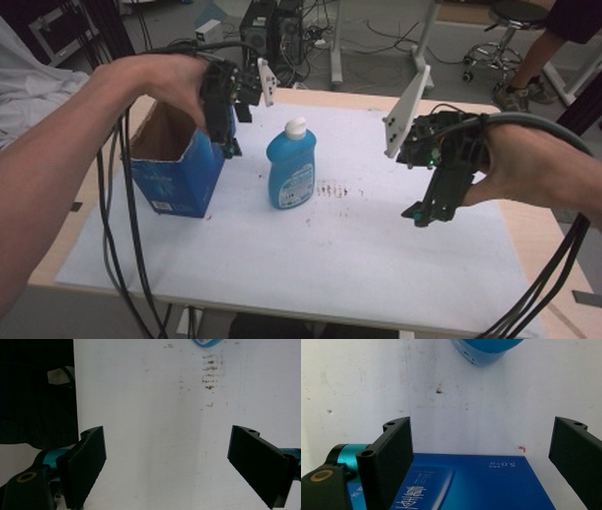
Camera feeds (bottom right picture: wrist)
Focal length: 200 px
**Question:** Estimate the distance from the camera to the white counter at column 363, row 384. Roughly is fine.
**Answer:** Approximately 0.27 m.

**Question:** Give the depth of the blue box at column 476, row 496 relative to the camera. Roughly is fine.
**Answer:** Around 0.18 m.

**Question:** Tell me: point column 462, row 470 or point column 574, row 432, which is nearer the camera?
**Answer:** point column 574, row 432

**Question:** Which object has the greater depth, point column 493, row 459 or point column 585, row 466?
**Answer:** Point column 493, row 459 is further.

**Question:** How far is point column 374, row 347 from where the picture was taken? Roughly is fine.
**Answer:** Maybe 0.25 m.

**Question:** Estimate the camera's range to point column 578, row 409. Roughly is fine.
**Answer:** Roughly 0.24 m from the viewpoint.

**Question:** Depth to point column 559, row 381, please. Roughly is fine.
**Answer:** Its depth is about 0.24 m.

